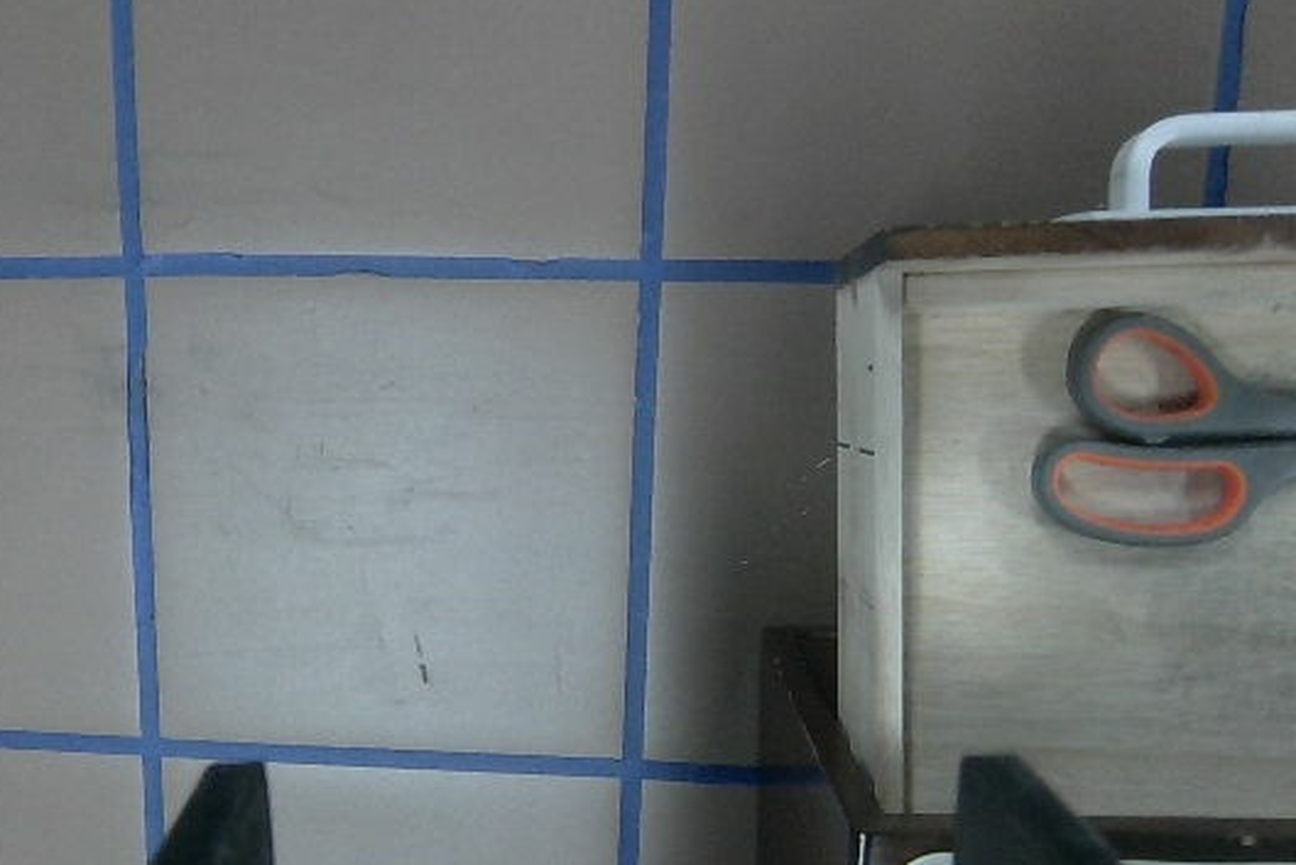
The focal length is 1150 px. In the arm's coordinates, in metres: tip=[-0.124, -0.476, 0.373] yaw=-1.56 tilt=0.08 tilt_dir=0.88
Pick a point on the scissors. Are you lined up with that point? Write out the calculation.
Scissors: pixel (1194, 447)
Where the gripper would land: (627, 451)
Error right in the picture ≈ 0.192 m
Error up in the picture ≈ 0.016 m
Picture right, in the arm's axes = (cos(yaw), sin(yaw)) = (cos(-1.56), sin(-1.56)) = (0.011, -1.000)
Picture up, in the arm's axes = (-sin(yaw), cos(yaw)) = (1.000, 0.011)
Move = error right × picture right + error up × picture up = 0.192 × (0.011, -1.000) + 0.016 × (1.000, 0.011) = (0.018, -0.192) m
Target = tip + move = (-0.124, -0.476) + (0.018, -0.192) = (-0.106, -0.668) m
Length of the move = √(0.018² + (-0.192)²) = 0.193 m
Lined up (within 0.02 m)? 0.193 ≥ 0.02, so no
